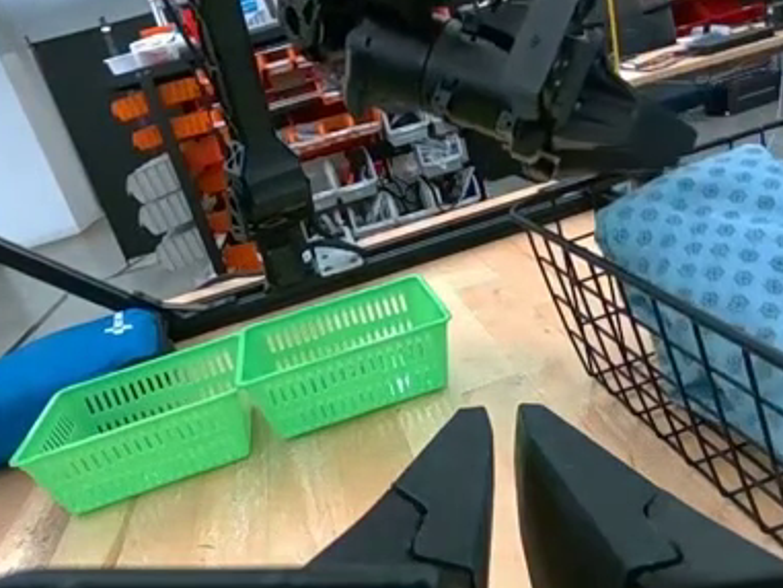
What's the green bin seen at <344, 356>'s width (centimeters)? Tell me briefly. About 14 centimeters.
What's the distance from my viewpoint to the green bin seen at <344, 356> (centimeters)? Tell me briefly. Its depth is about 44 centimeters.
